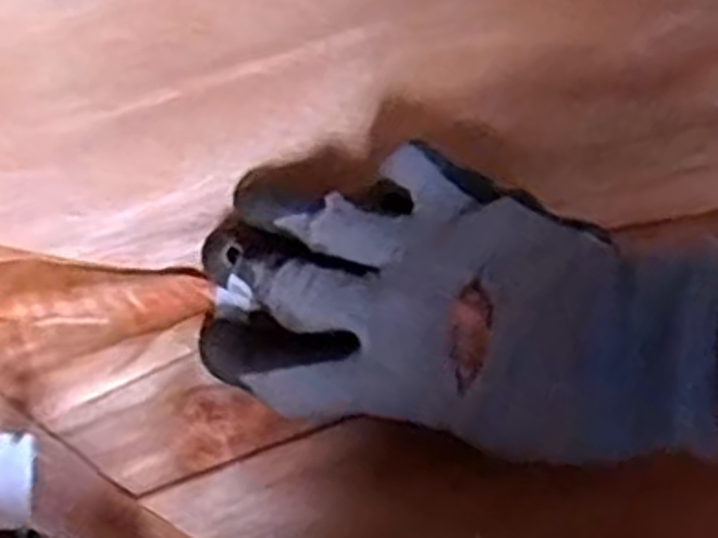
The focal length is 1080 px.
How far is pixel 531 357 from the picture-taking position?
33.8 cm

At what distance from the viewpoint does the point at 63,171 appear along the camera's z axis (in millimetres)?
426

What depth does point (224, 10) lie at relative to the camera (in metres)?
0.44

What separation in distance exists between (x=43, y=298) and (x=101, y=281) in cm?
2.3

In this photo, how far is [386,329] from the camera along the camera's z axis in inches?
13.84

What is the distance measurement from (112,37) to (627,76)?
209mm

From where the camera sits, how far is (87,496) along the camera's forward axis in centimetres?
38.8

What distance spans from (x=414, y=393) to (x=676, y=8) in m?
0.20

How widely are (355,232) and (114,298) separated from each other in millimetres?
100

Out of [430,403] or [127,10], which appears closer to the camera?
[430,403]

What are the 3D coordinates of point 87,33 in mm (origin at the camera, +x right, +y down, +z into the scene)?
(-111, -96, 445)

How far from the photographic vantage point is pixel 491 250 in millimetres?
345

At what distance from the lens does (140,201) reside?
1.383ft

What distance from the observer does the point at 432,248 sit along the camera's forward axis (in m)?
0.35

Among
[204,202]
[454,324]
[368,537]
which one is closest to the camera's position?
[454,324]

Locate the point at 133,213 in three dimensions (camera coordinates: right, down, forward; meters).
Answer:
(-0.087, -0.021, 0.420)

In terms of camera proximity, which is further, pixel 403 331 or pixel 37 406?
pixel 37 406

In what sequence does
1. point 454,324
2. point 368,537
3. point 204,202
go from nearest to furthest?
1. point 454,324
2. point 368,537
3. point 204,202

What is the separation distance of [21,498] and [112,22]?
0.647 ft

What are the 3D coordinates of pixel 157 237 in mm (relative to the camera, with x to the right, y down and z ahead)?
(-78, -12, 418)

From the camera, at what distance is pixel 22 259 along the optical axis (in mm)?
418

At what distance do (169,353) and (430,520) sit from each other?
114 millimetres

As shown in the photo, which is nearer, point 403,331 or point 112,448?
point 403,331
